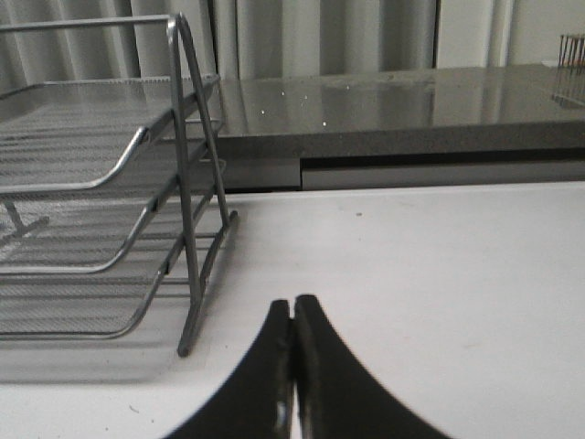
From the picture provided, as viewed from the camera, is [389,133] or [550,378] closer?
[550,378]

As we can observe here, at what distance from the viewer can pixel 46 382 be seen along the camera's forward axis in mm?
370

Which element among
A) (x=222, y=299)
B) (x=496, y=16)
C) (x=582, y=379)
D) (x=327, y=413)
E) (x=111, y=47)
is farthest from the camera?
(x=111, y=47)

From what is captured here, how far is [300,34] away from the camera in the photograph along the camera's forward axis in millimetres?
1296

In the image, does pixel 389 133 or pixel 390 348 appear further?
pixel 389 133

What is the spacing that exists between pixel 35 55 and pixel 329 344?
1.55 meters

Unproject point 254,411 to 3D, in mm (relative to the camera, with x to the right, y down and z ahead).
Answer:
(-5, 30, 67)

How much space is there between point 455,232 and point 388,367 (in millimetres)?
253

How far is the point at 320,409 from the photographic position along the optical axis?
67mm

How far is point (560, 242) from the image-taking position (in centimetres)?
52.5

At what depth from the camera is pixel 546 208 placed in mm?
608

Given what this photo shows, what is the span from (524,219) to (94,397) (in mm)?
523

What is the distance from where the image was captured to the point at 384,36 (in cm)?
127.8

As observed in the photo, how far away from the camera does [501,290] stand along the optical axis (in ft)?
1.47

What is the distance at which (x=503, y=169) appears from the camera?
673mm

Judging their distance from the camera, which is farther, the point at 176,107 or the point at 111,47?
the point at 111,47

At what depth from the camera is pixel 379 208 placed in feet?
2.08

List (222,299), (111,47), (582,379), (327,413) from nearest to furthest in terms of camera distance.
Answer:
(327,413) < (582,379) < (222,299) < (111,47)

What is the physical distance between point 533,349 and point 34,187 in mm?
406

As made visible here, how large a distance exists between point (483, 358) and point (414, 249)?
0.589 feet

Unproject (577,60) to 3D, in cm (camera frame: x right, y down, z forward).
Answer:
(71.6, -36.9, 113.0)

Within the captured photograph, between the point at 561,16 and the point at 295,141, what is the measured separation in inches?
38.00

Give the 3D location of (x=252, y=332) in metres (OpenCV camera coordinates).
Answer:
(-0.034, 0.113, 0.412)
